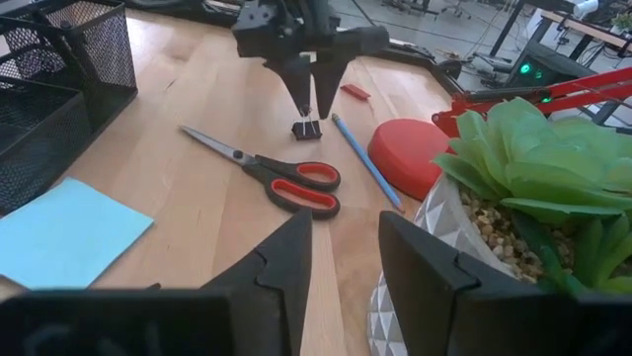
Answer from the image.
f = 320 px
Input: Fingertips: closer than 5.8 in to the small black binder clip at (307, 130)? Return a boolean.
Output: False
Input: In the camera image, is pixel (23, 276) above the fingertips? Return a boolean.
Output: False
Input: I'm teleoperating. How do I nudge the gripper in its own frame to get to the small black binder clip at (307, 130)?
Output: 0.8 in left, 1.1 in down, 11.2 in forward
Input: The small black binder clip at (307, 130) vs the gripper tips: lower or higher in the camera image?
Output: Higher
